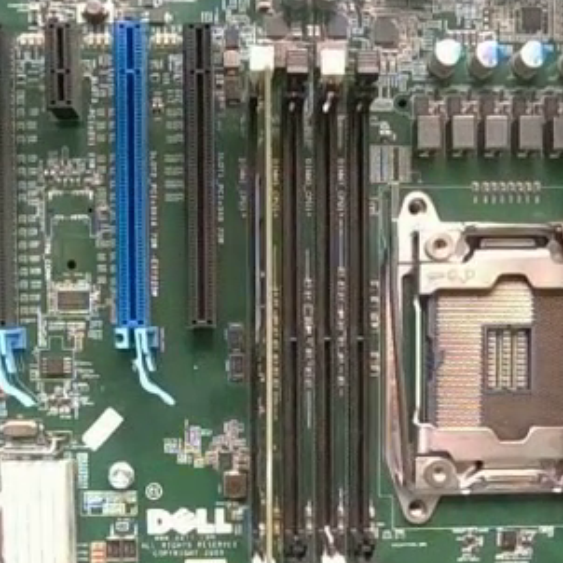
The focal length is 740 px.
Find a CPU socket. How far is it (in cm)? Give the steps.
Location: (506, 314)
Edges: (502, 224), (508, 492)
Span in pixels = √((508 - 502)² + (492 - 224)²) = 268 px
Physical span ≈ 8.4 cm
Distance = focal length · physical span / span in pixels = 740 · 8.4 / 268 = 23.2 cm
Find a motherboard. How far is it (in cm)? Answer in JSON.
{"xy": [269, 280], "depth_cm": 22.3}
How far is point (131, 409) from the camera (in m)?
0.230
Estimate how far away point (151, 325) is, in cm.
22.9
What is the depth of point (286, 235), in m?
0.228
